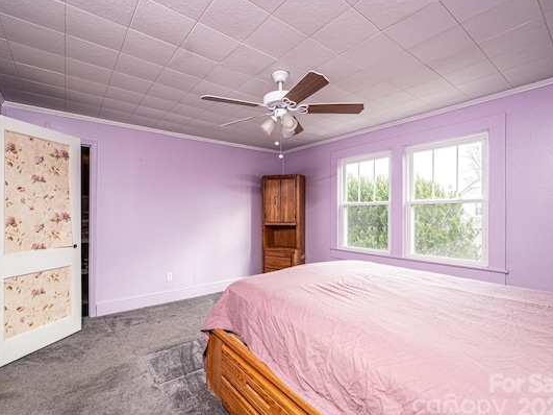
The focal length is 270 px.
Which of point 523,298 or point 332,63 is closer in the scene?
point 523,298

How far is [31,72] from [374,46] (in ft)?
9.60

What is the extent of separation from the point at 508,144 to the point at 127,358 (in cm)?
429

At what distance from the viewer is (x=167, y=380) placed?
2.14 meters

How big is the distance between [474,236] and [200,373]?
3.22m

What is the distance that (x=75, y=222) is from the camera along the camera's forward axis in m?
2.99

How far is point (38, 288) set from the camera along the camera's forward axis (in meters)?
2.59

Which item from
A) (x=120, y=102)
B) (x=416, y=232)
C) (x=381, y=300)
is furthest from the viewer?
(x=416, y=232)

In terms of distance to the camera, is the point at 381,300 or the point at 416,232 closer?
the point at 381,300

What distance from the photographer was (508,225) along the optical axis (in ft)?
9.48

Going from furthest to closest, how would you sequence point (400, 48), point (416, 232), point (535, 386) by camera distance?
point (416, 232)
point (400, 48)
point (535, 386)

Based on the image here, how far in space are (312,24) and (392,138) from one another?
245 centimetres

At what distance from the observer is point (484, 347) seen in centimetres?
111

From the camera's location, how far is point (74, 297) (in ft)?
9.60

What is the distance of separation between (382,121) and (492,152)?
1.29 m

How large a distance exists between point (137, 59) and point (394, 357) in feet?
8.62

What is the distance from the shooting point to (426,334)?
48.2 inches

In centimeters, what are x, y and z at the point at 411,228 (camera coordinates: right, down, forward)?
(179, 29, 370)

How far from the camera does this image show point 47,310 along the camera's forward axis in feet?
8.73

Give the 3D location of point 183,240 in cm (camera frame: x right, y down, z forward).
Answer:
(-147, 52, 420)

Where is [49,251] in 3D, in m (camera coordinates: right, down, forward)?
(-2.37, 0.46, 2.71)

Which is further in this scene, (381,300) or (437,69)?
(437,69)

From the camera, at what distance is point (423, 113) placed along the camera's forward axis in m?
3.50
